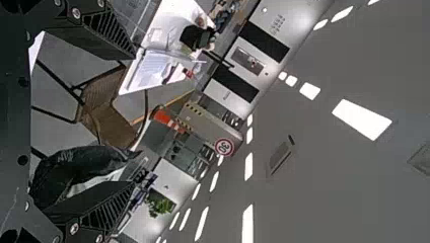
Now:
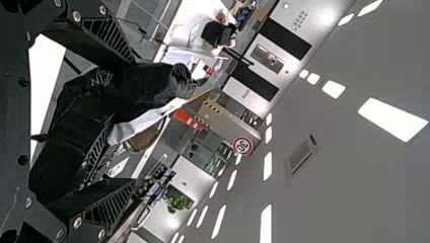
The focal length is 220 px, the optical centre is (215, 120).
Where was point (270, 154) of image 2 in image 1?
[251, 154]
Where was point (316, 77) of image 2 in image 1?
[294, 79]
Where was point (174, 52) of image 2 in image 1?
[153, 55]
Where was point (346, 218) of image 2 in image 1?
[322, 214]
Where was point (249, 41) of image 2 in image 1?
[230, 43]
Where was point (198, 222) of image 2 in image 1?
[180, 225]
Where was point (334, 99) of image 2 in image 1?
[310, 101]
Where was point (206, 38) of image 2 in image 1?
[184, 42]
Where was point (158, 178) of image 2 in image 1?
[139, 182]
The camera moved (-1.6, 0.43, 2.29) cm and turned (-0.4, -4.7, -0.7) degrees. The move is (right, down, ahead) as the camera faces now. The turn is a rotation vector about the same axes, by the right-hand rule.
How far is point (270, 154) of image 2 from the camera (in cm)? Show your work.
In image 1: (251, 154)
Lens distortion: small
Corrected for the turn = (251, 154) rotated by (0.4, 4.7, 0.7) degrees = (269, 154)
Disparity in x = 269 - 270 = -1 px, too small to triangulate
Estimated depth ≈ 589.1 cm
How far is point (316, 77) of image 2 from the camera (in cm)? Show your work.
In image 1: (294, 79)
Lens distortion: small
Corrected for the turn = (294, 79) rotated by (0.4, 4.7, 0.7) degrees = (316, 77)
Disparity in x = 316 - 316 = 0 px, too small to triangulate
Estimated depth ≈ 636.3 cm
